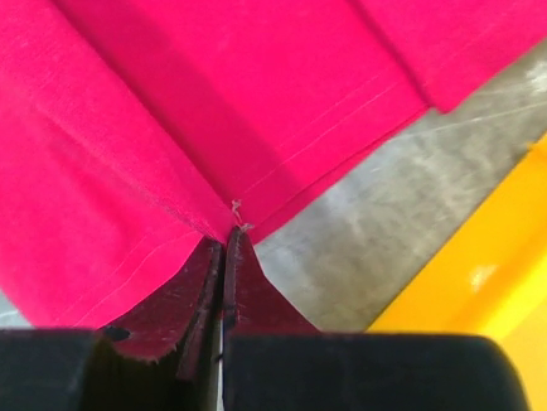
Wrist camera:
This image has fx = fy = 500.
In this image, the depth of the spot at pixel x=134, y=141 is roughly 0.174 m.
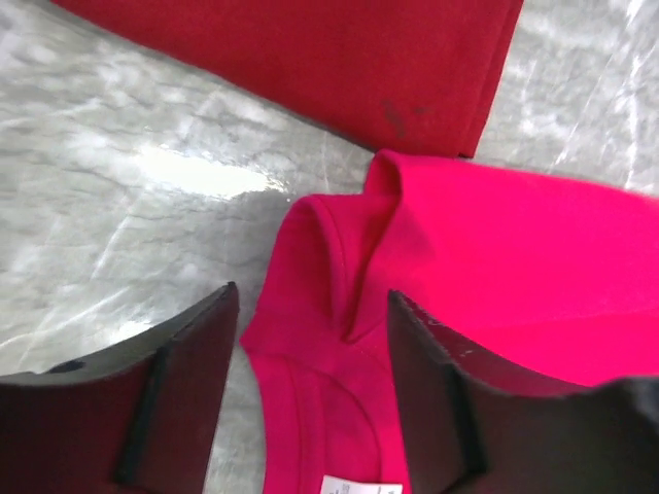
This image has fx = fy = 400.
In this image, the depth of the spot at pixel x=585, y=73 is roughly 0.211 m.
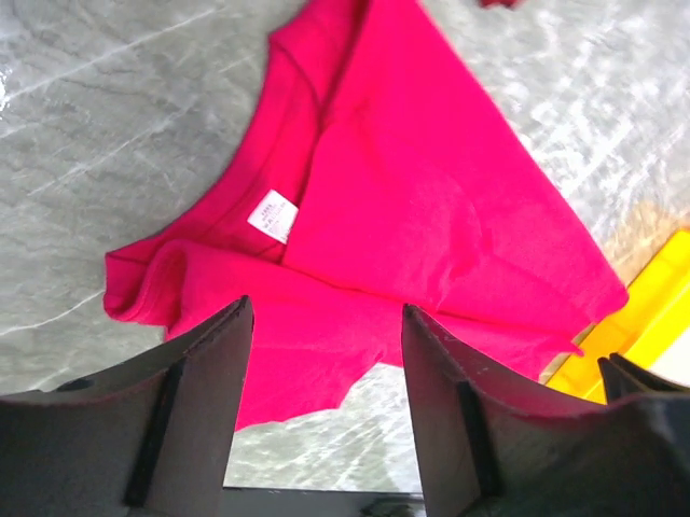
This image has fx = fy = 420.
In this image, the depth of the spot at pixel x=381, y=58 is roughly 0.223 m.
